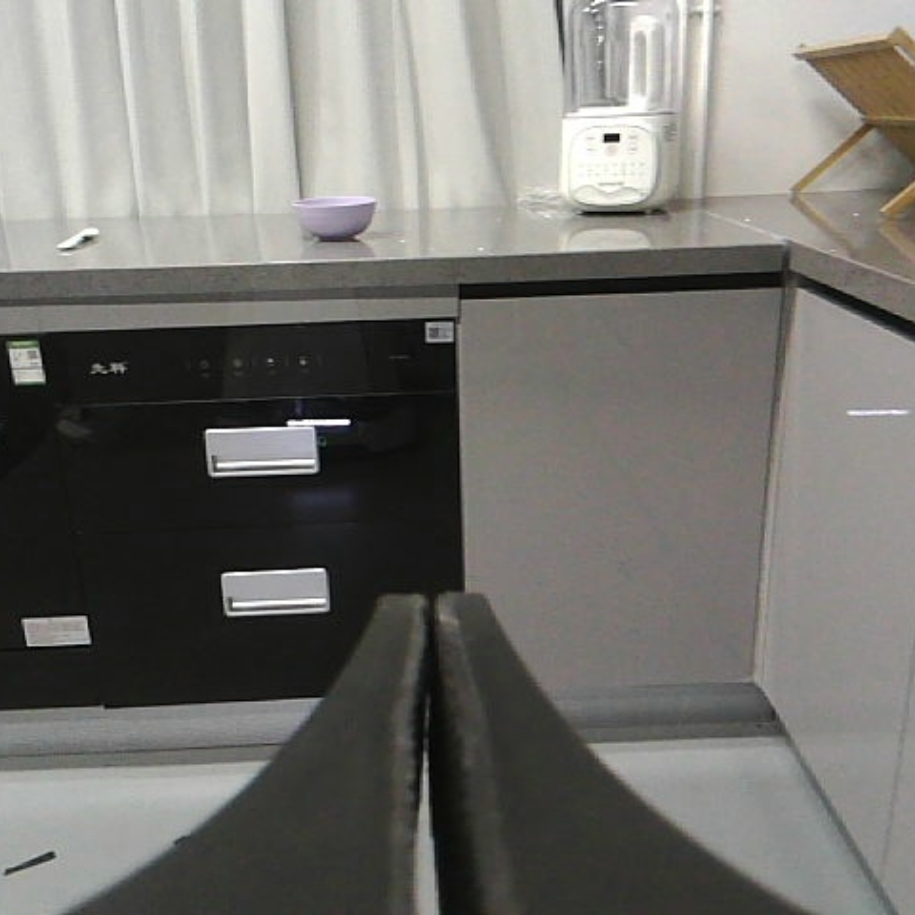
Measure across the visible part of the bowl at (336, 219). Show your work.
Physical span ≈ 11.3 cm
Edge pixels: (298, 219), (372, 219)
Apparent span = 372 − 298 = 74 px
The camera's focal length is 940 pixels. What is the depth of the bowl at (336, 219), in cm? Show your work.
Depth = focal length × physical span ÷ apparent span = 940 × 11.3 ÷ 74 = 143.5 cm
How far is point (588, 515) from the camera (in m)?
1.437
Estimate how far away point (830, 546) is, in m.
1.224
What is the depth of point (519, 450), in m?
1.397
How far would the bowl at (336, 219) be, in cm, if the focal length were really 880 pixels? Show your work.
Depth = focal length × physical span ÷ apparent span = 880 × 11.3 ÷ 74 = 134.4 cm
